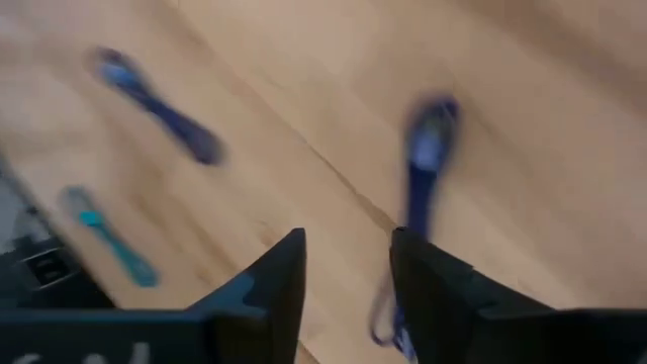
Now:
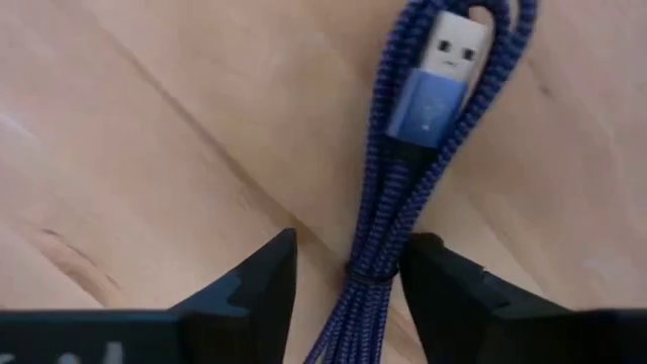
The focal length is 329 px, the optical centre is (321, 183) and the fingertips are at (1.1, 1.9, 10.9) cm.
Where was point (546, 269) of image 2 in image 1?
[526, 243]
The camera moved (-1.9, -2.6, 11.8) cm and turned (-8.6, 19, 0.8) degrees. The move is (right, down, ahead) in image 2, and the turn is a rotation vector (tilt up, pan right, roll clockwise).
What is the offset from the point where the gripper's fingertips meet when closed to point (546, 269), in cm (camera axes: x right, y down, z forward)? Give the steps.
Same point in image 1: (526, 243)
Lens distortion: small
Without the rotation = (526, 243) rotated by (8.6, -19, -0.8) degrees = (395, 186)
Shift in x = 395 - 546 = -151 px
Pixels from centre = 395 - 321 = 74 px
Depth = (focal length · move right - pixels from centre · move ahead) / shift = (329 · (-1.9) - 74 · 11.8) / (-151) = (-625.1 - 873.2) / (-151) = -1498.3 / (-151) = 9.9 cm
Right of the camera = (x - centre x) · depth / focal length = (546 - 321) · 9.9 / 329 = 6.8 cm
Down from the camera = (y - centre y) · depth / focal length = (269 - 183) · 9.9 / 329 = 2.6 cm
Offset = (right, down, depth) - fingertips = (6.8, 2.6, 9.9) - (1.1, 1.9, 10.9) = (5.7, 0.7, -1.0) cm
Would the fingertips close on that exact spot? no
